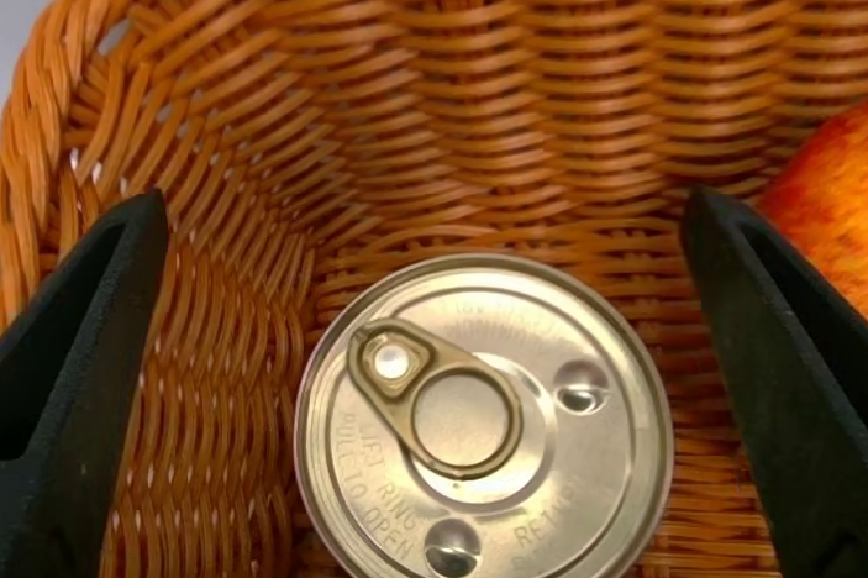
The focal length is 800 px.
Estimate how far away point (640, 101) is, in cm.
16.8
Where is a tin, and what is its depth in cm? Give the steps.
Location: (485, 436)
Opposite edges: (295, 443), (673, 443)
Apparent span = 673 − 295 = 378 px
Actual span ≈ 6.7 cm
Depth = focal length × actual span / apparent span = 800 × 6.7 / 378 = 14.2 cm
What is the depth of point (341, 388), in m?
0.15
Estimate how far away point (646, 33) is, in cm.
15.6
